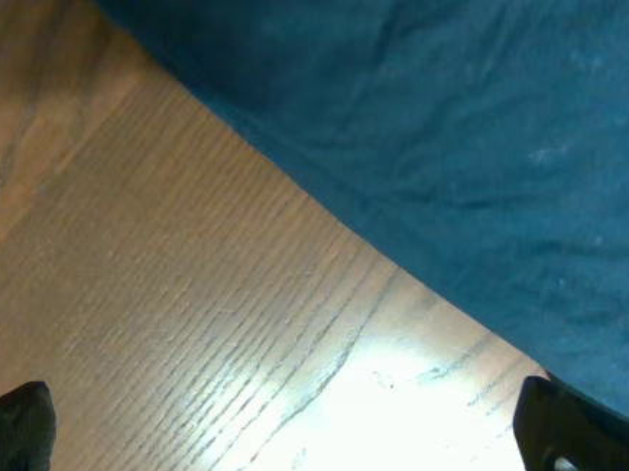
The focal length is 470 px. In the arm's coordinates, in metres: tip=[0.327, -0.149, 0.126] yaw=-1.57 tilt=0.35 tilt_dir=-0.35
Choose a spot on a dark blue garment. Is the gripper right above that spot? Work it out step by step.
Dark blue garment: pixel (508, 124)
Spot straight below the gripper: (247, 289)
Offset right in the picture ≈ 0.116 m
Offset up in the picture ≈ 0.078 m
Picture right, in the arm's axes = (cos(yaw), sin(yaw)) = (cos(-1.57), sin(-1.57)) = (0.001, -1.000)
Picture up, in the arm's axes = (-sin(yaw), cos(yaw)) = (1.000, 0.001)
Move = offset right × picture right + offset up × picture up = 0.116 × (0.001, -1.000) + 0.078 × (1.000, 0.001) = (0.078, -0.116) m
Target = tip + move = (0.327, -0.149) + (0.078, -0.116) = (0.405, -0.265) m
Distance to move = √(0.078² + (-0.116)²) = 0.140 m
Lined up (within 0.02 m)? 0.140 ≥ 0.02, so no
